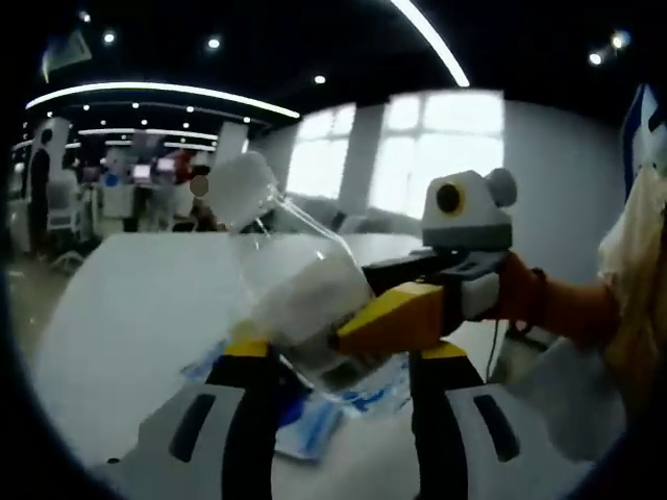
Between point [229, 298] and point [402, 178], which is nearer the lens? Format: JSON
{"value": "point [229, 298]"}

what depth is point [491, 122] at
Report lengths in meters. Format: JSON
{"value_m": 1.74}

How much distance separates the camera from point [518, 274], in meters? Format: JSON
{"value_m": 0.14}

Need depth of point [261, 215] from the camera. Report lengths in meters. Format: JSON
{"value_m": 0.10}

Is point [346, 123] less than 1 m from the camera? Format: JSON
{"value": false}

